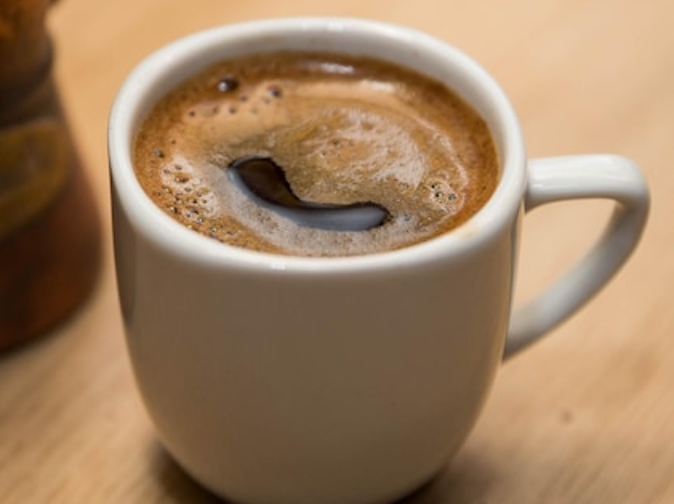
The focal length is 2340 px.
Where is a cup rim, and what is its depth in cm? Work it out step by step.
Location: (316, 39)
Edge pixels: (108, 125), (521, 141)
Apparent size = sqrt((521 - 108)**2 + (141 - 125)**2) = 413 px
Real size ~ 6.5 cm
Depth = focal length * real size / apparent size = 2340 * 6.5 / 413 = 36.8 cm
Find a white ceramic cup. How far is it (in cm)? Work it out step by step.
Location: (340, 325)
Edge pixels: (148, 402), (628, 162)
Apparent size = sqrt((628 - 148)**2 + (402 - 162)**2) = 537 px
Real size ~ 8.0 cm
Depth = focal length * real size / apparent size = 2340 * 8.0 / 537 = 34.9 cm
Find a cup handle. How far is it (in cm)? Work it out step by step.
Location: (599, 255)
Edge pixels: (511, 356), (613, 156)
Apparent size = sqrt((613 - 511)**2 + (356 - 156)**2) = 225 px
Real size ~ 3.5 cm
Depth = focal length * real size / apparent size = 2340 * 3.5 / 225 = 36.4 cm
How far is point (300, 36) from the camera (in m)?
0.38
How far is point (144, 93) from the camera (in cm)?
36.5
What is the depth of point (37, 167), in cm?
40.0
